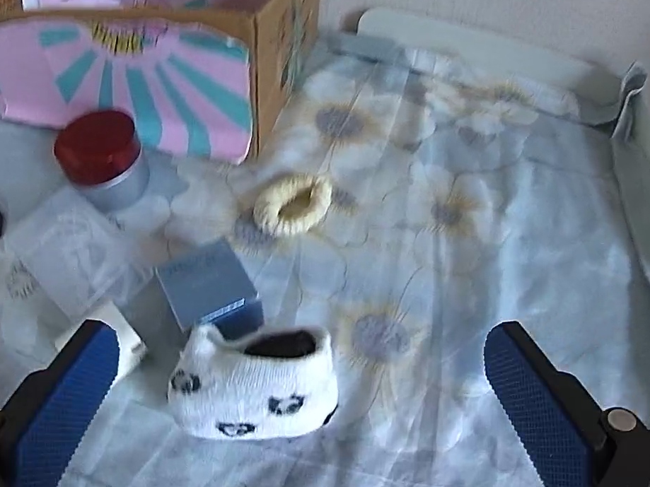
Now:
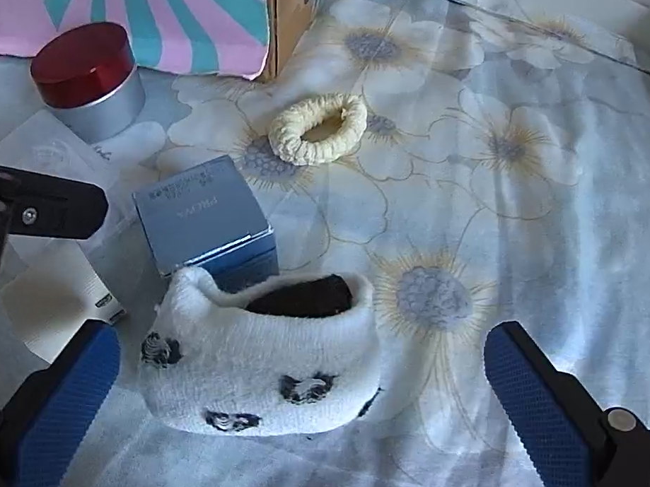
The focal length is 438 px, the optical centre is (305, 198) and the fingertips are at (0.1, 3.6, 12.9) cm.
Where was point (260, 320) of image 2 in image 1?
[254, 359]
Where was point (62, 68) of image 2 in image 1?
[84, 155]
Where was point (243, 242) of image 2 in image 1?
[239, 305]
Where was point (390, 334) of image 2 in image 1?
[347, 366]
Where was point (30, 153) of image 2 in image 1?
[55, 222]
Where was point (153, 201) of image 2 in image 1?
[172, 275]
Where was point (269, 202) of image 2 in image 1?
[255, 266]
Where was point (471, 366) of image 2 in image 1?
[408, 389]
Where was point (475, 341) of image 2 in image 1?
[413, 370]
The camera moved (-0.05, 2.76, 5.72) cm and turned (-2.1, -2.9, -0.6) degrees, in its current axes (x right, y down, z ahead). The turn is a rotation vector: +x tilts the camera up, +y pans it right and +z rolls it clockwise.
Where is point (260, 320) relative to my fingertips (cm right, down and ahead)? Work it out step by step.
Same point in image 1: (254, 359)
Lens distortion: too large to triangulate
Depth by eye ≈ 12.3 cm
Right of the camera = (x − centre x) × depth / focal length = (260 − 305) × 12.3 / 438 = -1.3 cm
Down from the camera = (y − centre y) × depth / focal length = (320 − 198) × 12.3 / 438 = 3.4 cm
Offset = (right, down, depth) − fingertips = (-1.3, 3.4, 12.3) − (0.1, 3.6, 12.9) = (-1.4, -0.2, -0.6) cm
Between the fingers? yes
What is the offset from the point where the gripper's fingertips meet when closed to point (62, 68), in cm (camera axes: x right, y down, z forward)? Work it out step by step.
Same point in image 1: (84, 155)
Lens distortion: too large to triangulate
Depth by eye ≈ 18.5 cm
Right of the camera ≈ -12.0 cm
Down from the camera ≈ -6.4 cm
Offset = (right, down, depth) − fingertips = (-12.0, -6.4, 18.5) − (0.1, 3.6, 12.9) = (-12.1, -10.0, 5.6) cm
Between the fingers? no
